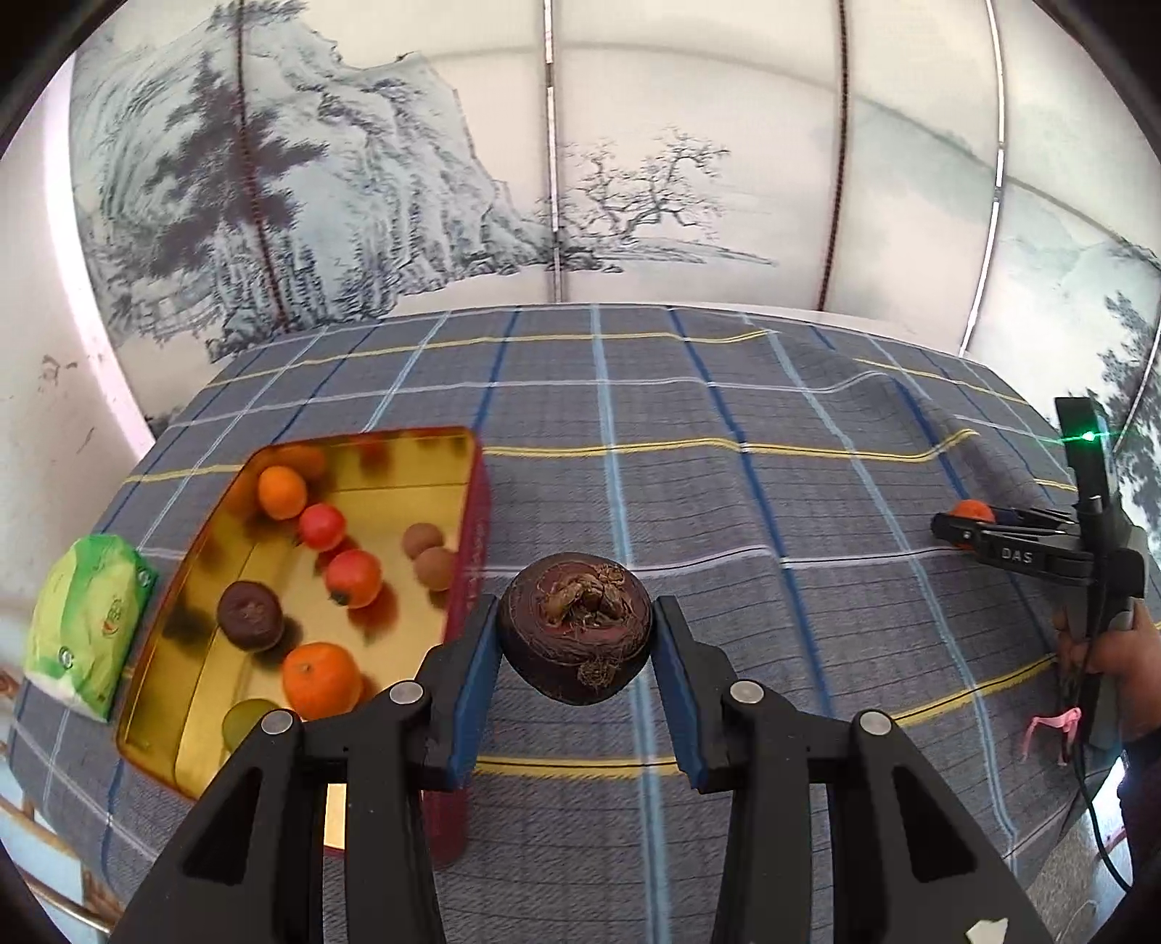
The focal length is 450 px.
Which is more close to camera, the mangosteen seen at (574, 621) or the gold tin tray seen at (392, 480)? Reply in plain English. Answer: Out of the mangosteen seen at (574, 621) and the gold tin tray seen at (392, 480), closest to the camera is the mangosteen.
What's the depth of the green fruit seen at (247, 712) in this frame? No need to be exact. Reply in plain English. Answer: Relative to the camera, the green fruit seen at (247, 712) sits at a depth of 6 inches.
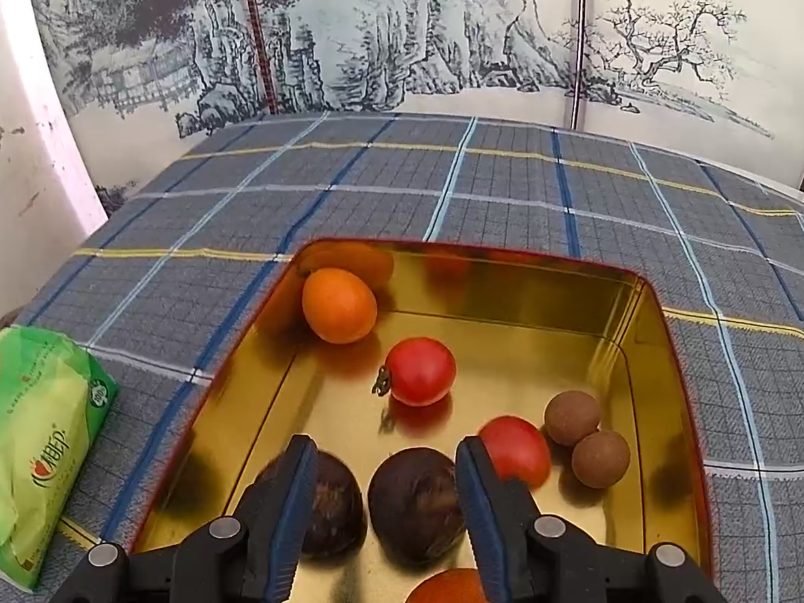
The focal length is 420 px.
Which is more close to camera, the small orange seen at (338, 302) or the mangosteen seen at (417, 521)? Reply in plain English. Answer: Out of the small orange seen at (338, 302) and the mangosteen seen at (417, 521), closest to the camera is the mangosteen.
What's the depth of the gold tin tray seen at (531, 327) in this frame? No need to be exact. Reply in plain English. Answer: Relative to the camera, the gold tin tray seen at (531, 327) sits at a depth of 9 inches.
